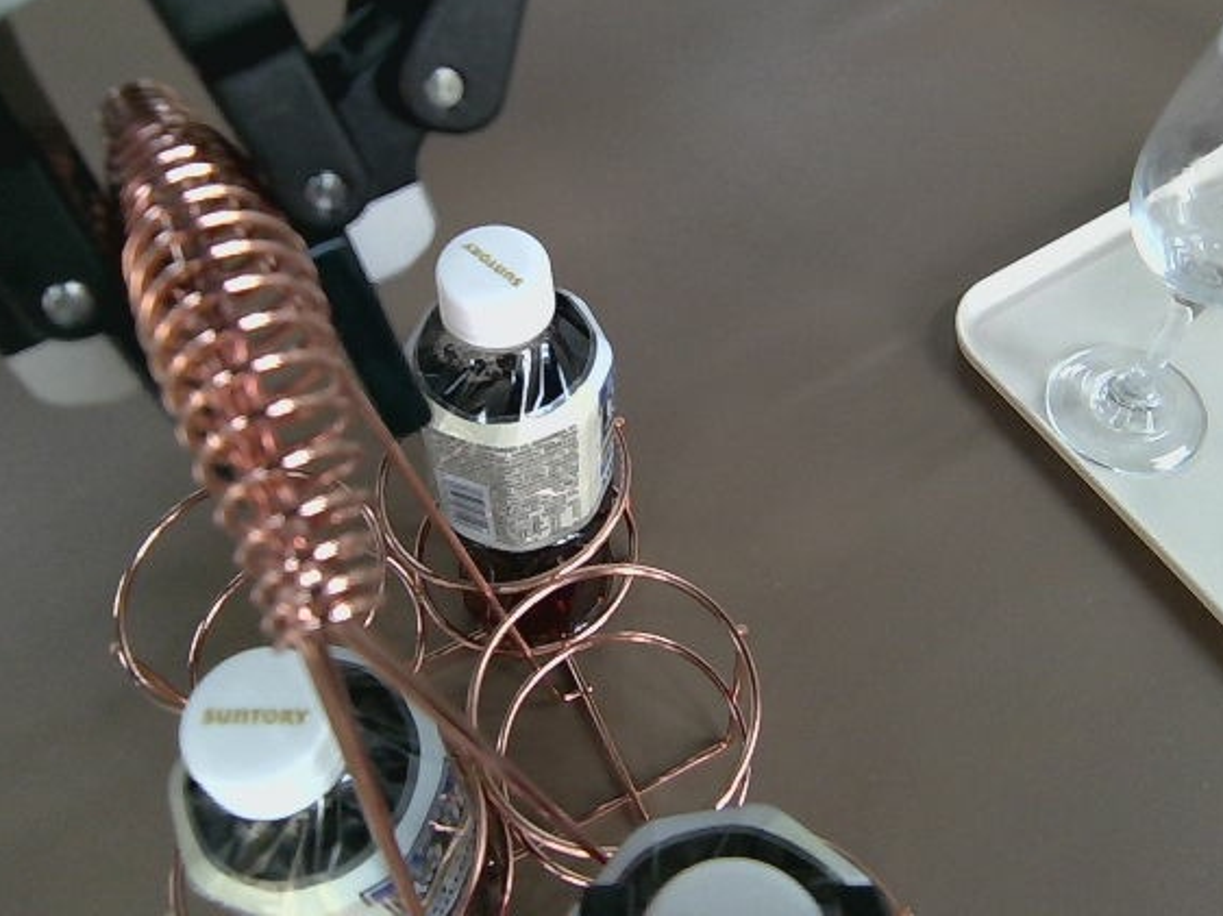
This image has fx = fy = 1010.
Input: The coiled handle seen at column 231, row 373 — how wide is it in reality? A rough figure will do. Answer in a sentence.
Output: The true width of the coiled handle seen at column 231, row 373 is 2 centimeters.
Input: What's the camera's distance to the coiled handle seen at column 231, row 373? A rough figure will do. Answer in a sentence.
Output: The coiled handle seen at column 231, row 373 lies at roughly 11 centimeters from the camera.
